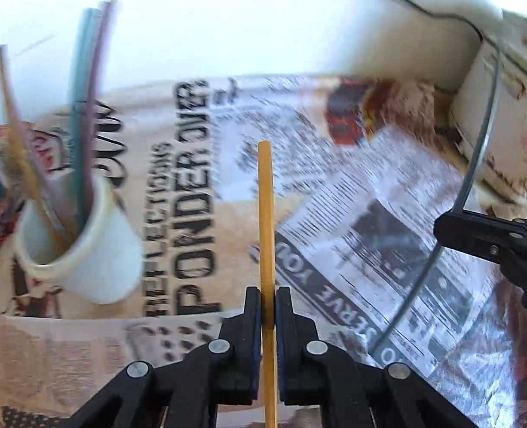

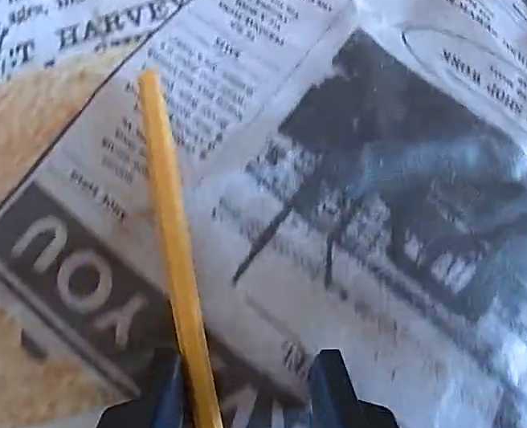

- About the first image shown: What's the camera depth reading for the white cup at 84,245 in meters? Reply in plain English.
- About 0.14 m.
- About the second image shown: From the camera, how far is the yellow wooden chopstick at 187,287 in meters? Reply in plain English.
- Around 0.13 m.
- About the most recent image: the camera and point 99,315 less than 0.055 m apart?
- Nope.
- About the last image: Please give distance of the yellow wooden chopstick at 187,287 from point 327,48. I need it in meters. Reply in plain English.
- roughly 0.09 m
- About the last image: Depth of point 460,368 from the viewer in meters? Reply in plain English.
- I'd estimate 0.13 m.
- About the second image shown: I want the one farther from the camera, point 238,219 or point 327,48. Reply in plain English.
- I think point 327,48.
